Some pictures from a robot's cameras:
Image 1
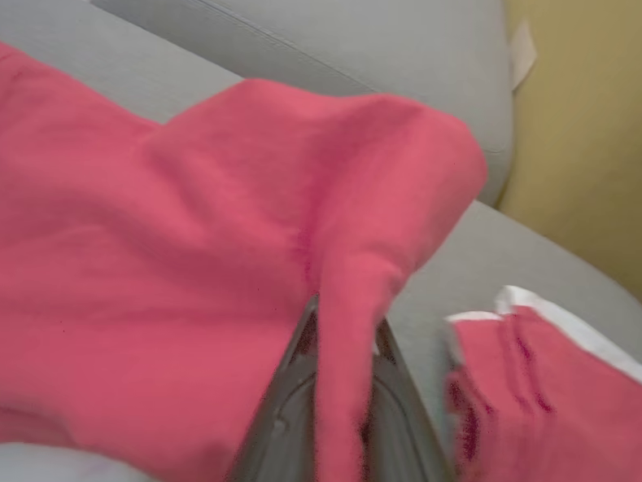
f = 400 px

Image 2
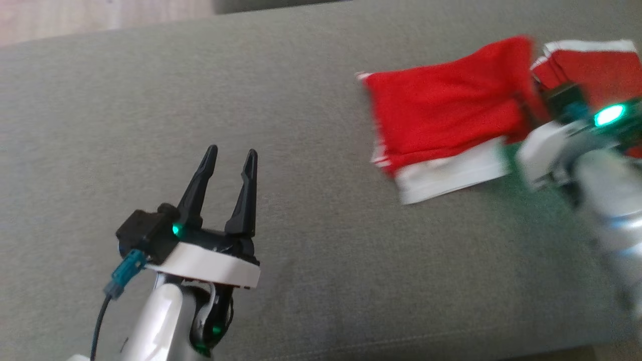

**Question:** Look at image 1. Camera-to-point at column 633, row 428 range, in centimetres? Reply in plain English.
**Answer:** About 19.1 cm from the camera.

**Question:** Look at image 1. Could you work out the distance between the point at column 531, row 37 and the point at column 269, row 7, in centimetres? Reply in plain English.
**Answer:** Best guess: 55.3 cm.

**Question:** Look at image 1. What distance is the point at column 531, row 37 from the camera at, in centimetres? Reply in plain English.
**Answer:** Somewhere near 76.6 cm.

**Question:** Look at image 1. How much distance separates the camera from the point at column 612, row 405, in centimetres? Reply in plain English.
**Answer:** 19.3 cm or so.

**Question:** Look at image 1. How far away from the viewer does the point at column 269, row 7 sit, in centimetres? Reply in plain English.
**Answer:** 47.6 cm or so.

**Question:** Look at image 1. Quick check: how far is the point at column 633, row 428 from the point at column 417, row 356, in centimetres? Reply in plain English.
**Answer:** It's about 11.9 cm.

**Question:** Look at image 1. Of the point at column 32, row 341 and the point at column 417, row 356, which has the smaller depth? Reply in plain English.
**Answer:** That's the point at column 32, row 341.

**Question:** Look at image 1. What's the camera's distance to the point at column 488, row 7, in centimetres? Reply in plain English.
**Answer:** I'd estimate 87.6 cm.

